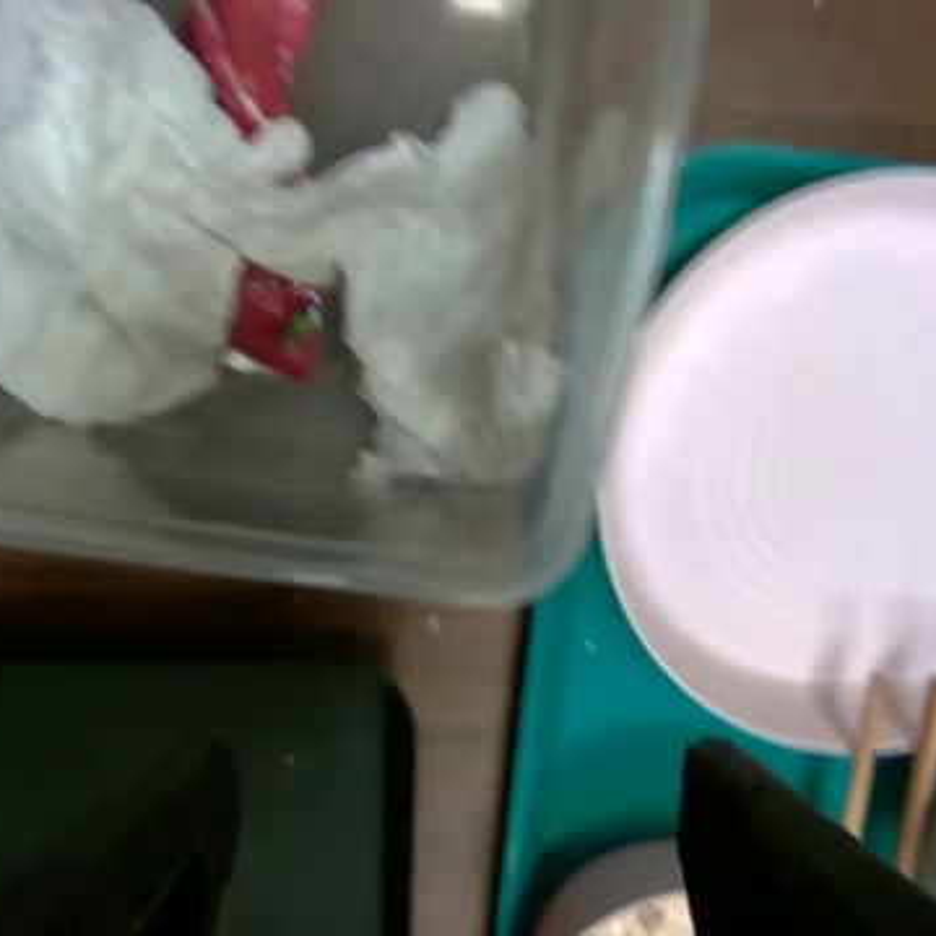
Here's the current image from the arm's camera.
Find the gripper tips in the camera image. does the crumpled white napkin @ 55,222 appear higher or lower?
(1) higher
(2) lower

1

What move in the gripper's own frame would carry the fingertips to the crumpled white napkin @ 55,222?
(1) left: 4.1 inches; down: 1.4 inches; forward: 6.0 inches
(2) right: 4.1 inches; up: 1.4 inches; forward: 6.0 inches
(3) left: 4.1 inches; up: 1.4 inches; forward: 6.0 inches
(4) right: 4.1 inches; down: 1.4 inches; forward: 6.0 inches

3

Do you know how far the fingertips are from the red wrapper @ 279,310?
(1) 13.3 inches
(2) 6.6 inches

2

